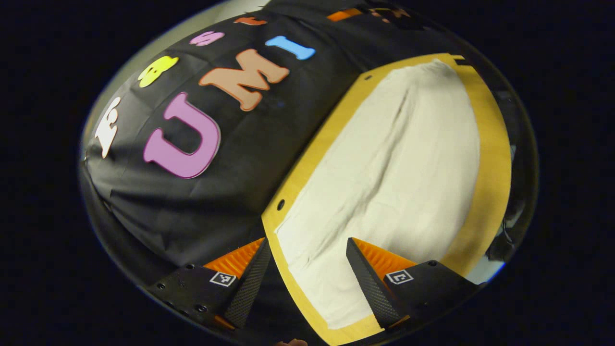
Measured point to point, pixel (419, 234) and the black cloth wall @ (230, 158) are 611 mm apart.
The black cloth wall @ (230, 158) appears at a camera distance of 529 mm.
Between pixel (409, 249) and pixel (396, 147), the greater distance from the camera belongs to pixel (396, 147).
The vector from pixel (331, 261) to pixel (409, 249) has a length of 159 mm.
